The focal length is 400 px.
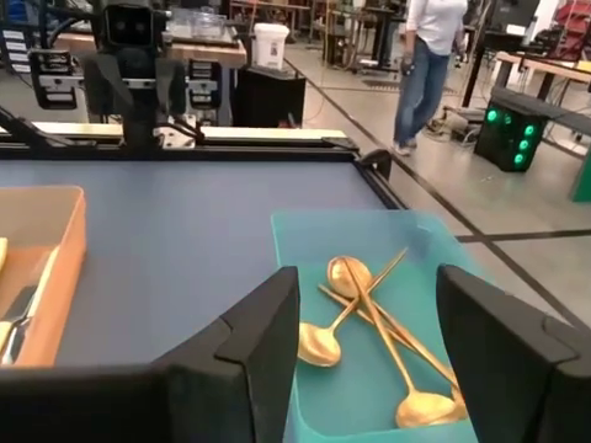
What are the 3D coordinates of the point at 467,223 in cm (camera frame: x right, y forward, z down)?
(102.5, 230.8, 1.2)

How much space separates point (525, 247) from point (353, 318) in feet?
6.971

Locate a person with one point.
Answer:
[434, 49]

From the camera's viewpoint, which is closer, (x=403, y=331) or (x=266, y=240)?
(x=403, y=331)

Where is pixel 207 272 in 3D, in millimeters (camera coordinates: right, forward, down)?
(-91, 429, 54)

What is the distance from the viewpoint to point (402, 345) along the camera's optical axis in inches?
13.79

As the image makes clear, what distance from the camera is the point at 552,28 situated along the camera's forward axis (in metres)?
3.203

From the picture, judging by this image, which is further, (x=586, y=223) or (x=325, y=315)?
(x=586, y=223)

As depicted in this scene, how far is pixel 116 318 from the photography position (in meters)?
0.366

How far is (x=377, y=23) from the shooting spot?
5.031 m

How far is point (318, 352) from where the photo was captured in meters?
0.323

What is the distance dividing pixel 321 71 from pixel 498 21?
7.054ft

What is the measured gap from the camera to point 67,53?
1.348 feet

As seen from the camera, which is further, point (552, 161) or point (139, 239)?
point (552, 161)

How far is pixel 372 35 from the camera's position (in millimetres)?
5184

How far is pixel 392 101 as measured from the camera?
14.408 ft

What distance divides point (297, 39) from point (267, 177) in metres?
5.444

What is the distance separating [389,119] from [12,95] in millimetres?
3131
